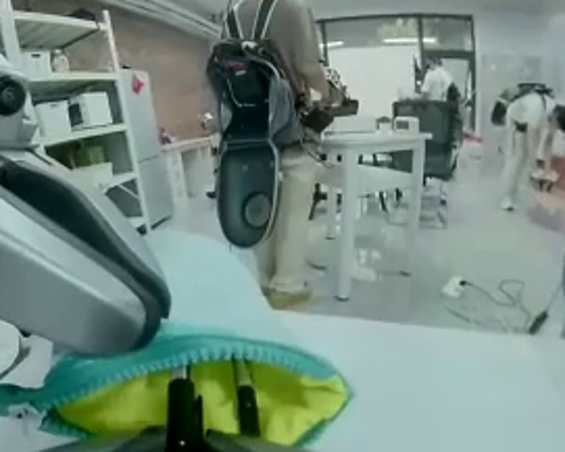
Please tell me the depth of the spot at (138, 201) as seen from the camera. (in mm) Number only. 2707
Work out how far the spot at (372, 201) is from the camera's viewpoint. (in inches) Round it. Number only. 136
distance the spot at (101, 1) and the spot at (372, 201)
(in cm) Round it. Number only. 362
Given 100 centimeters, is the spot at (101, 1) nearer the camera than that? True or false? False.
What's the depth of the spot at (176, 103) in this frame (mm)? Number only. 4320
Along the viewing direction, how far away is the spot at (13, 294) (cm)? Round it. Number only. 6
